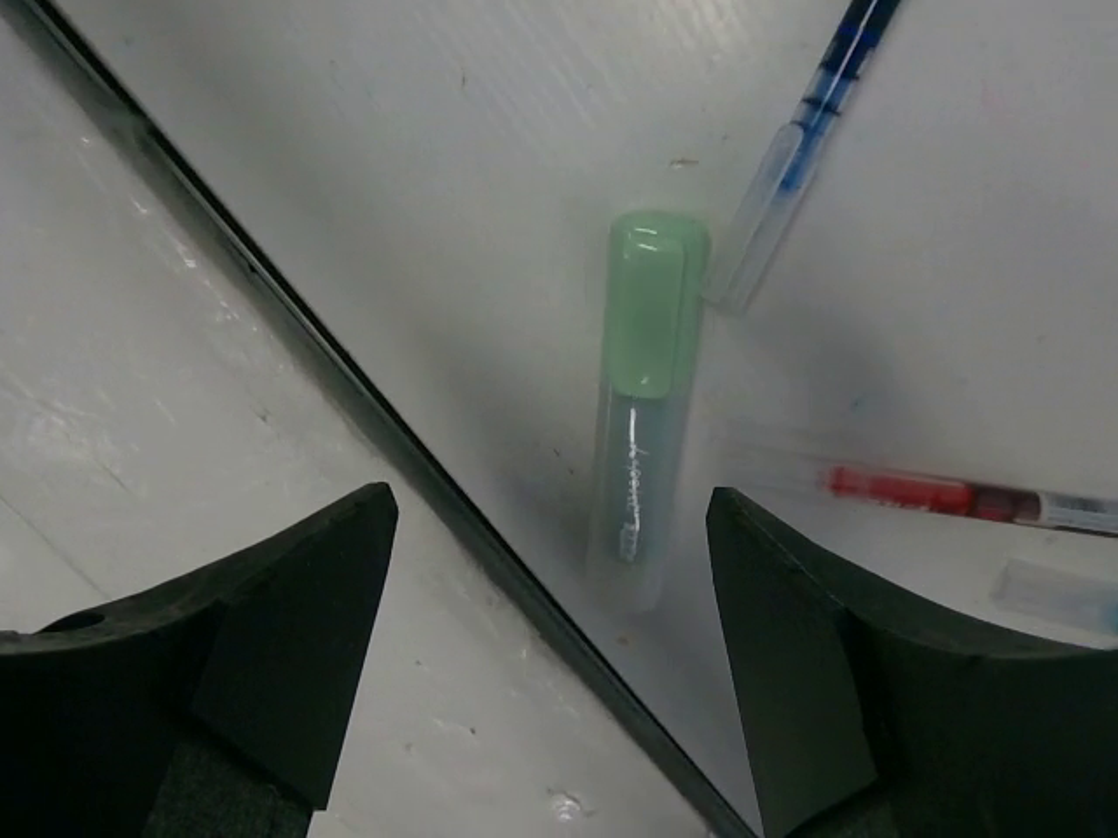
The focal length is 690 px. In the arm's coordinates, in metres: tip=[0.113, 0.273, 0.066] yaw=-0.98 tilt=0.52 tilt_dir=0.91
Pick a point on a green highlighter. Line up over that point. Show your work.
Green highlighter: at (641, 404)
Where the gripper would land: (590, 411)
Error right in the picture ≈ 0.015 m
Error up in the picture ≈ 0.003 m
Picture right, in the arm's axes = (cos(yaw), sin(yaw)) = (cos(-0.98), sin(-0.98)) = (0.557, -0.830)
Picture up, in the arm's axes = (-sin(yaw), cos(yaw)) = (0.830, 0.557)
Move = error right × picture right + error up × picture up = 0.015 × (0.557, -0.830) + 0.003 × (0.830, 0.557) = (0.011, -0.011) m
New position = tip + move = (0.113, 0.273) + (0.011, -0.011) = (0.124, 0.262) m
Distance to move = √(0.011² + (-0.011)²) = 0.016 m
Already lined up (within 0.02 m)? 0.016 < 0.02, so yes
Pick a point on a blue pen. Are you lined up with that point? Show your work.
Blue pen: at (802, 140)
Where the gripper would land: (590, 411)
Error right in the picture ≈ 0.052 m
Error up in the picture ≈ 0.074 m
Picture right, in the arm's axes = (cos(yaw), sin(yaw)) = (cos(-0.98), sin(-0.98)) = (0.557, -0.830)
Picture up, in the arm's axes = (-sin(yaw), cos(yaw)) = (0.830, 0.557)
Move = error right × picture right + error up × picture up = 0.052 × (0.557, -0.830) + 0.074 × (0.830, 0.557) = (0.090, -0.002) m
New position = tip + move = (0.113, 0.273) + (0.090, -0.002) = (0.203, 0.271) m
Distance to move = √(0.090² + (-0.002)²) = 0.090 m
Lined up (within 0.02 m)? 0.090 ≥ 0.02, so no
